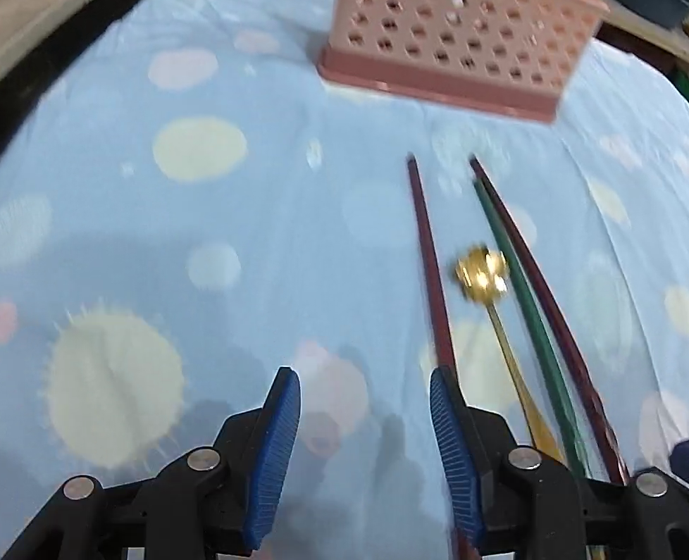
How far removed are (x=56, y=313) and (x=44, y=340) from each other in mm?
14

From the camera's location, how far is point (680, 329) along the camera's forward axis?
19.6 centimetres

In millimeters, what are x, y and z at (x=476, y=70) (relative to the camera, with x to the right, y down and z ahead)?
(87, -139, 254)

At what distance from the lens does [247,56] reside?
271 millimetres

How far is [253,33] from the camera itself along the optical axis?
291 millimetres

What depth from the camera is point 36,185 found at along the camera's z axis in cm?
19.0

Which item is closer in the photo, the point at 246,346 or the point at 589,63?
the point at 246,346

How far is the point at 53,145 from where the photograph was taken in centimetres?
20.7

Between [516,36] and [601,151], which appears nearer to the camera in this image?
[516,36]

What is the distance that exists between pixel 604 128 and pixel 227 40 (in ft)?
1.030

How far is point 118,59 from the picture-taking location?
0.258 m

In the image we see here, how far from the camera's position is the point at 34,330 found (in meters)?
0.150

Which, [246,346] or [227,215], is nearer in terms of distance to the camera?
[246,346]

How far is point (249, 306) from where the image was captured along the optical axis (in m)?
0.173

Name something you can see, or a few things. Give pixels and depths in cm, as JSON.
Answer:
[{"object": "green chopstick", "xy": [532, 320], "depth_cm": 18.6}, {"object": "dark red chopstick", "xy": [432, 292], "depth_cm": 18.8}, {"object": "gold flower spoon", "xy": [492, 292], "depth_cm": 18.8}, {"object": "pink perforated utensil holder", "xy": [454, 10], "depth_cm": 22.0}]

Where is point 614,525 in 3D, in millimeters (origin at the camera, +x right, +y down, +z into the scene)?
(50, 47, 60)

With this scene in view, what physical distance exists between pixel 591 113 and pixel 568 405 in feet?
0.903

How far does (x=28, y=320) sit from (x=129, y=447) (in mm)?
75
